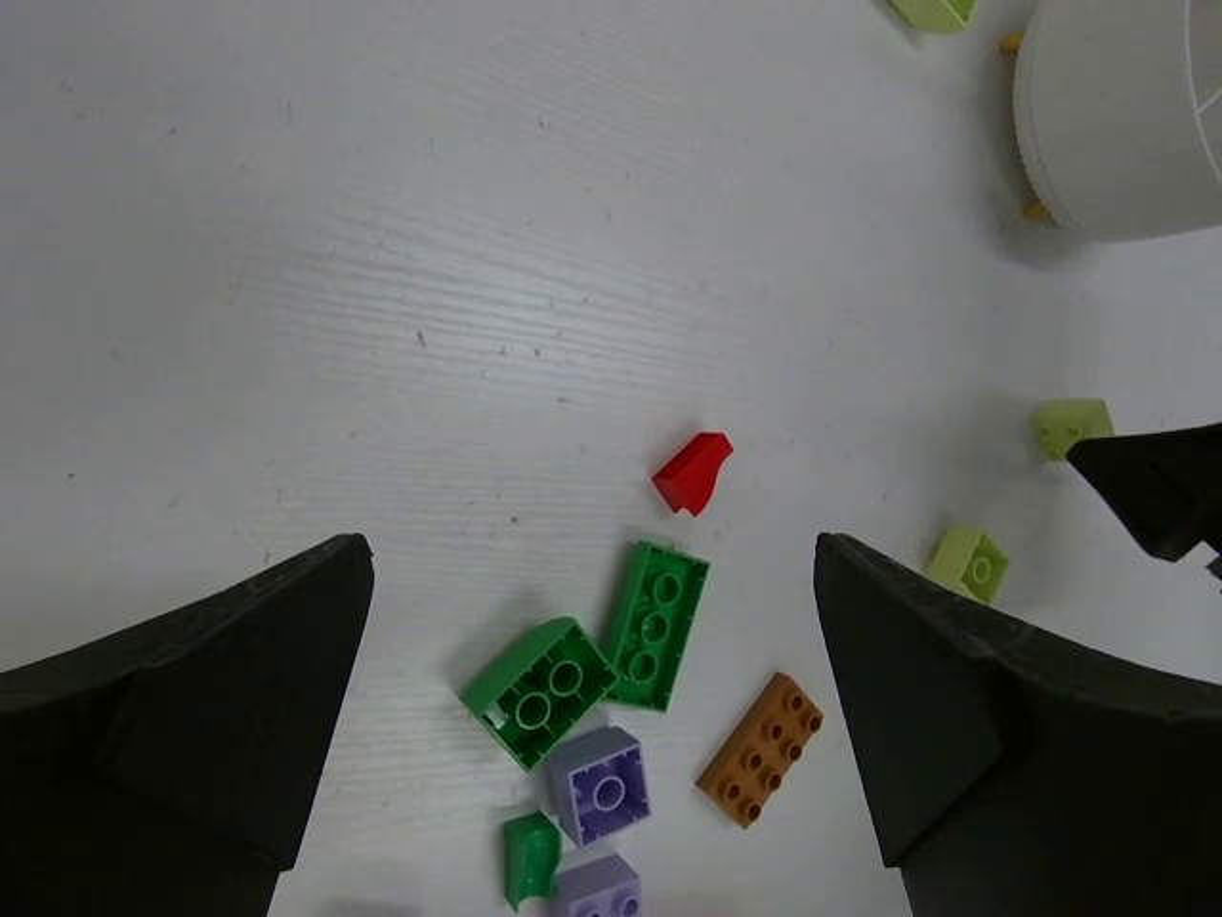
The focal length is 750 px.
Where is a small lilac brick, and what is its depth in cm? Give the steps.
Pixel: (596, 772)
Edges: (581, 736), (618, 830)
Size in the image = sqrt((618 - 581)**2 + (830 - 736)**2) = 101 px
Actual size ~ 3.7 cm
Depth = focal length * actual size / size in the image = 750 * 3.7 / 101 = 27.5 cm
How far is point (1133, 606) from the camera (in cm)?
49.3
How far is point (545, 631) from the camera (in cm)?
27.5
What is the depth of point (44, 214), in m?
0.206
